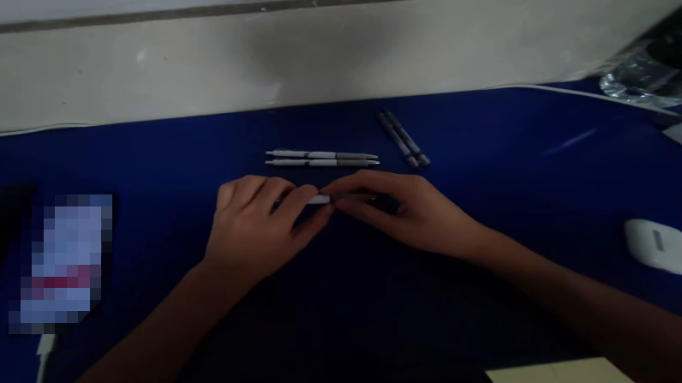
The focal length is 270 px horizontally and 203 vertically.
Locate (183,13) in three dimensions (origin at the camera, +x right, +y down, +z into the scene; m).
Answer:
(-0.158, -0.234, 0.208)

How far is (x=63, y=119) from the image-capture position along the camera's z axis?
0.322m

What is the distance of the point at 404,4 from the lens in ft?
0.805

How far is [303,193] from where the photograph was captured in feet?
0.819

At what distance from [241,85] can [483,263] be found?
36.0 cm

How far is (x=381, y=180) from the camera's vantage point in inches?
9.69

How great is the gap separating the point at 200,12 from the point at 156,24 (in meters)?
0.050

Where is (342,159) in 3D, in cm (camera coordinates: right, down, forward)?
(0.2, -5.4, 34.5)

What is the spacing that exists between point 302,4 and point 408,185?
26.2cm

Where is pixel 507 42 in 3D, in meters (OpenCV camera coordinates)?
(0.224, -0.260, 0.336)

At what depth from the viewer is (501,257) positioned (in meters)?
0.251

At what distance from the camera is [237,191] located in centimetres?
23.1

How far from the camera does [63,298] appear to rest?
0.950 feet

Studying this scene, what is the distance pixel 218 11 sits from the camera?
213 millimetres

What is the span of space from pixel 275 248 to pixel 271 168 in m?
0.144

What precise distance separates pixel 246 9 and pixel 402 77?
23.5cm

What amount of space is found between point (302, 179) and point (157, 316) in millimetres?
207

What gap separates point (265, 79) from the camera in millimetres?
313
